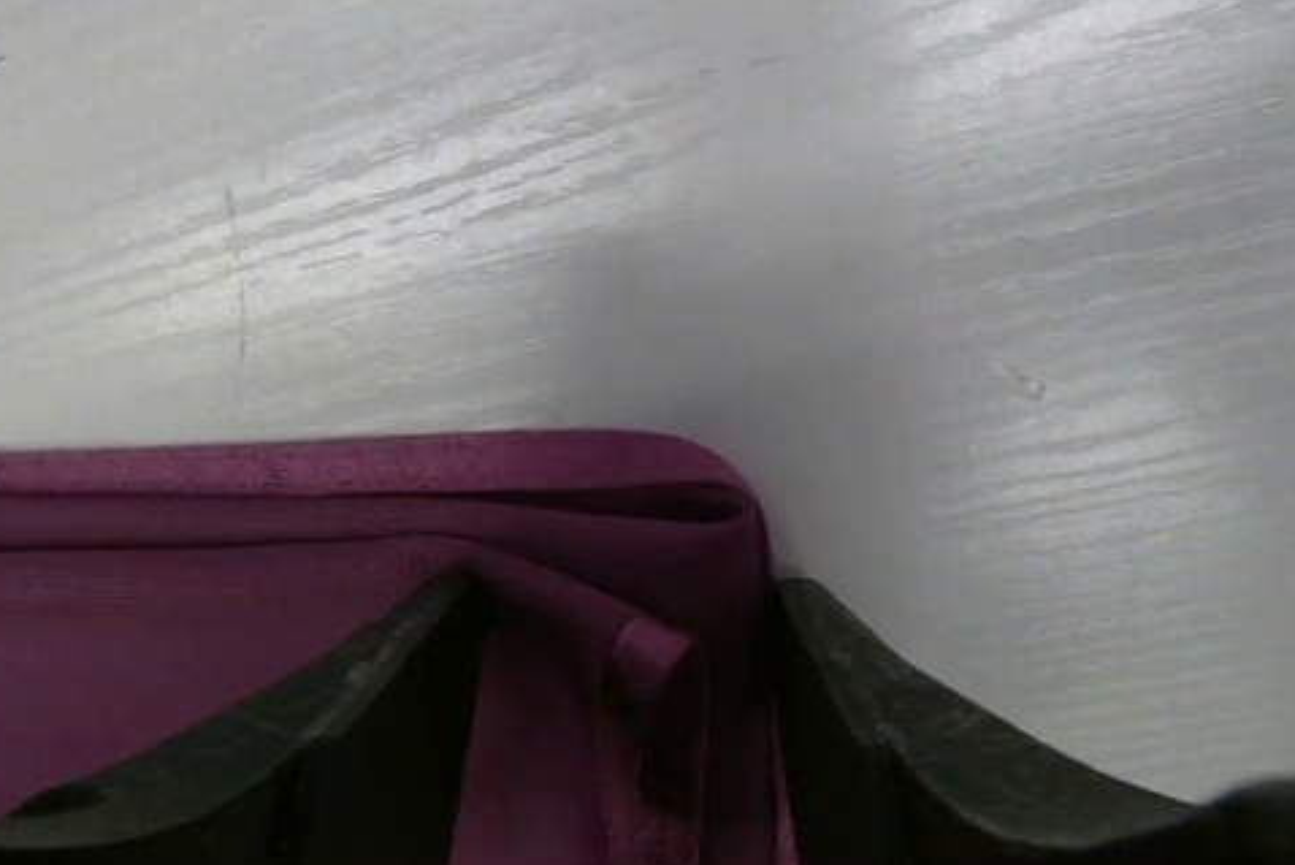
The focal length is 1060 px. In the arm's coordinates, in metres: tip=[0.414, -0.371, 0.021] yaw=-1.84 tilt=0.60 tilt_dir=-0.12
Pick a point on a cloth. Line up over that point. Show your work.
Cloth: pixel (14, 616)
Spot straight below the gripper: (621, 597)
Offset right in the image ~ -0.093 m
Offset up in the image ~ -0.007 m
Image right, in the arm's axes = (cos(yaw), sin(yaw)) = (cos(-1.84), sin(-1.84)) = (-0.266, -0.964)
Image up, in the arm's axes = (-sin(yaw), cos(yaw)) = (0.964, -0.266)
Move = offset right * image right + offset up * image up = -0.093 * (-0.266, -0.964) + (-0.007) * (0.964, -0.266) = (0.018, 0.092) m
Goal = tip + move = (0.414, -0.371) + (0.018, 0.092) = (0.432, -0.279) m
Distance to move = sqrt(0.018**2 + 0.092**2) = 0.094 m
Lined up to begin with (within 0.02 m)? 0.094 >= 0.02, so no
